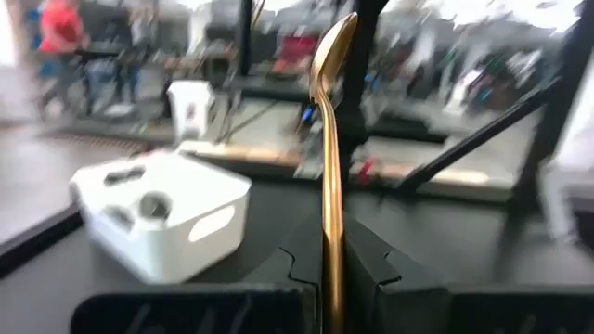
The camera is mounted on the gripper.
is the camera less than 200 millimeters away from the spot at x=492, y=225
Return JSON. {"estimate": false}
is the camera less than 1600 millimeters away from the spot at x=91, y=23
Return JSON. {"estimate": false}
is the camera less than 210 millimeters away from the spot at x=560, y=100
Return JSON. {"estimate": false}
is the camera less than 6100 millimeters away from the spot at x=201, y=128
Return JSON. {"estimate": true}
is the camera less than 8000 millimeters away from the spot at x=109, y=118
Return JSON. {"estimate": true}
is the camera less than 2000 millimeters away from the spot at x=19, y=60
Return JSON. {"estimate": false}
